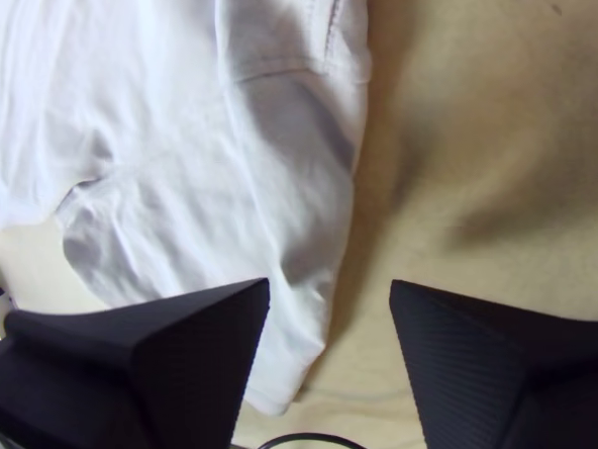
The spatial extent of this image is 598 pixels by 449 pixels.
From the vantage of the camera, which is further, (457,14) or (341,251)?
(341,251)

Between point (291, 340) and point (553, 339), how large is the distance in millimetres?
116

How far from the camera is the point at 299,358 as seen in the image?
151mm

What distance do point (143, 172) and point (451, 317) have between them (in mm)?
143

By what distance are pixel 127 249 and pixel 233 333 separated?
12.8cm

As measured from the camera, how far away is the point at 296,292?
12.6cm

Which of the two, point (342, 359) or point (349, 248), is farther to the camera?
point (342, 359)

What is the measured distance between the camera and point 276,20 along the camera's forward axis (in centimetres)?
8.9

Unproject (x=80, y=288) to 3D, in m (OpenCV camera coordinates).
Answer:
(-0.179, 0.055, 0.239)

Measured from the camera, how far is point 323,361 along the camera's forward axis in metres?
0.169

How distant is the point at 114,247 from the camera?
18.6 cm

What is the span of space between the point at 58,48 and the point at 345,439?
0.303 m

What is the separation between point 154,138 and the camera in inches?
5.58

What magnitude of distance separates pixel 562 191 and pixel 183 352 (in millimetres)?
121

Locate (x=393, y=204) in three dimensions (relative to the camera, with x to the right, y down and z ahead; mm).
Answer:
(33, -7, 119)

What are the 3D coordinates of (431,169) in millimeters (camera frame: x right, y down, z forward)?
(44, -18, 108)

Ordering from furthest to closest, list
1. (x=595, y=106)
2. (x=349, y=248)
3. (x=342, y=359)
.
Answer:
(x=342, y=359), (x=349, y=248), (x=595, y=106)

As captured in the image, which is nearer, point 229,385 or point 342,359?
point 229,385

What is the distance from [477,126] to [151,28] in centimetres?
13.1

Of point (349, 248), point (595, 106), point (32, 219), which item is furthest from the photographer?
point (32, 219)

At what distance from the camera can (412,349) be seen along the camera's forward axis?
0.298ft

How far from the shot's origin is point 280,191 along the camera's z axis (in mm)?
106

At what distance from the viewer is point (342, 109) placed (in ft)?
0.315
